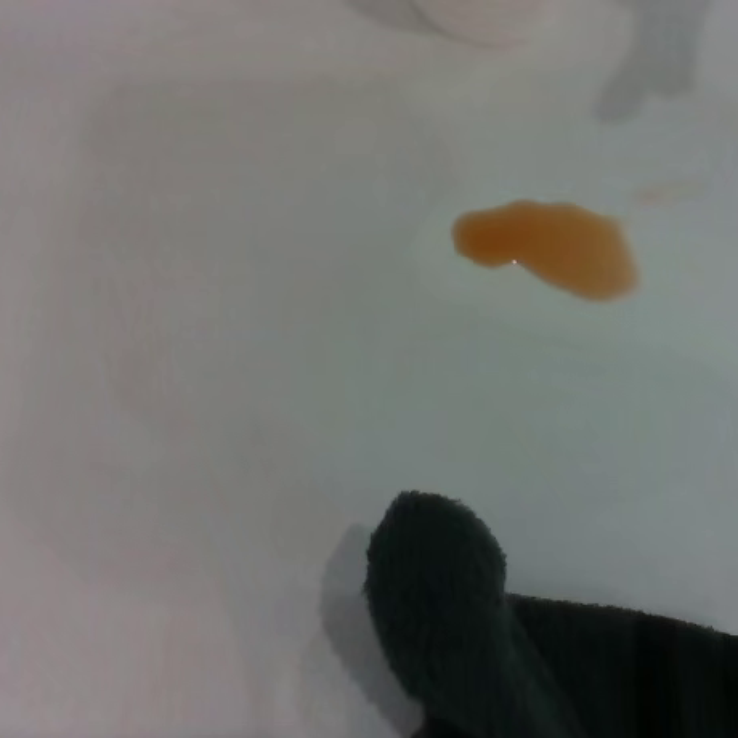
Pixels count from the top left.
How much length does the stain have, in mm?
Answer:
54 millimeters.
